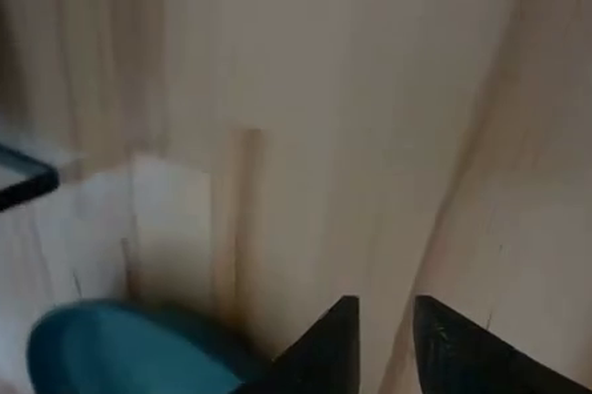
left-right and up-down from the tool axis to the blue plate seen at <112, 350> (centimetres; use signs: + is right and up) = (-15, -9)
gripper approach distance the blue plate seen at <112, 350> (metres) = 0.12
